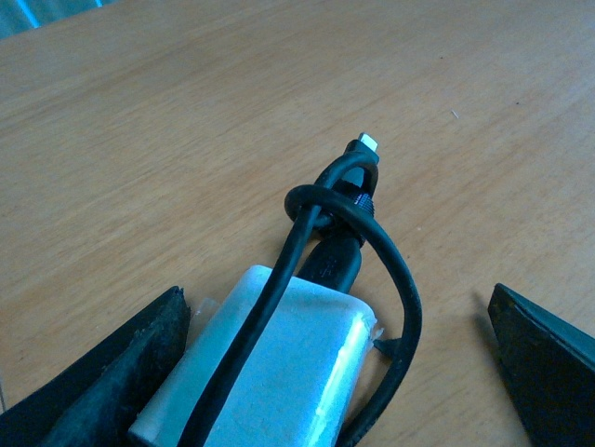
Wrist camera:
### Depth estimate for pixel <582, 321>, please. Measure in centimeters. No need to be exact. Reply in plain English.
The camera sees pixel <582, 321> at a depth of 11 centimeters.

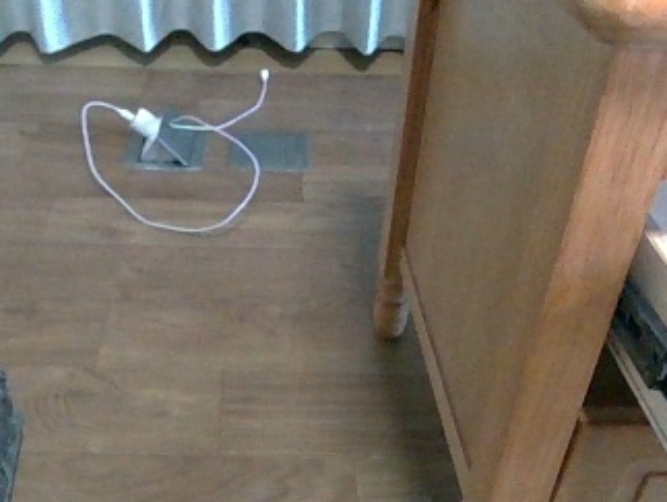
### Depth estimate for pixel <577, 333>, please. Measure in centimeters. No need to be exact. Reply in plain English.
The camera sees pixel <577, 333> at a depth of 43 centimeters.

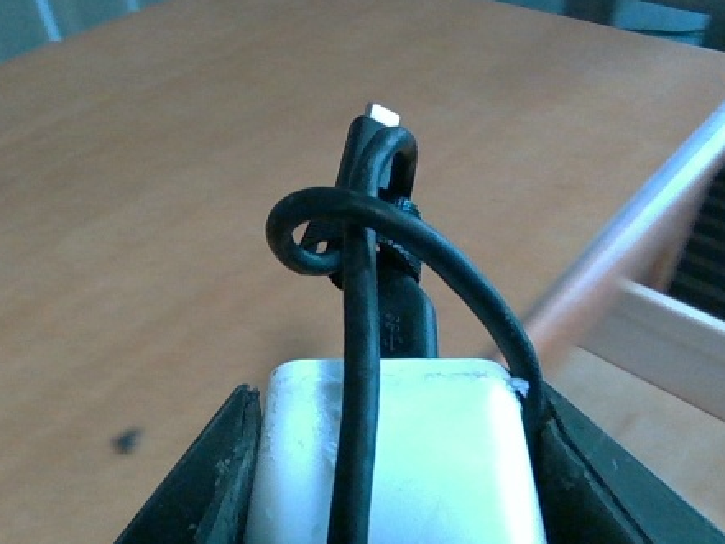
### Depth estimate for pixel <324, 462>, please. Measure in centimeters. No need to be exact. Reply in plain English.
The camera sees pixel <324, 462> at a depth of 8 centimeters.

